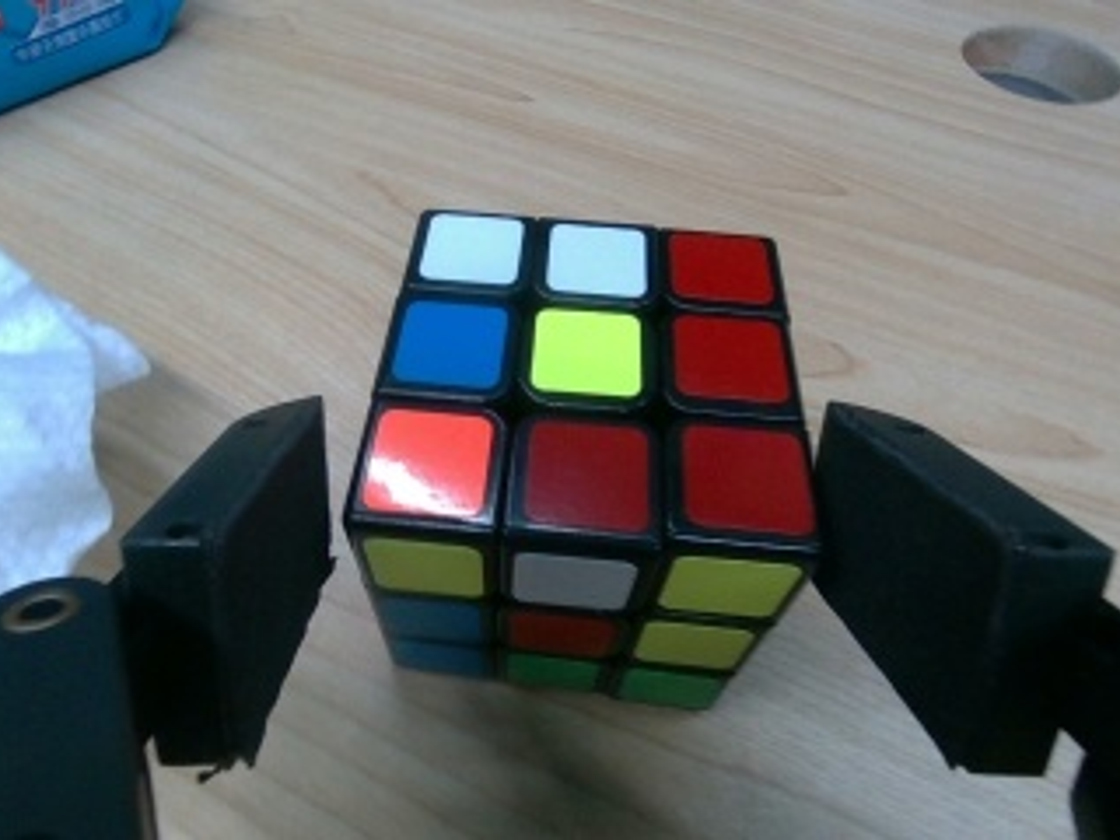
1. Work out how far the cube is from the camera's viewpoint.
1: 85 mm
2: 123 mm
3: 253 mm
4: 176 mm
1
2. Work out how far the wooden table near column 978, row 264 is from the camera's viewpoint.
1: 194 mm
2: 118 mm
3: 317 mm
1
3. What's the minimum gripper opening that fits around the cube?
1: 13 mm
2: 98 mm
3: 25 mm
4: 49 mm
4
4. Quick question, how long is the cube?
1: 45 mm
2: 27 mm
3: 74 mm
3
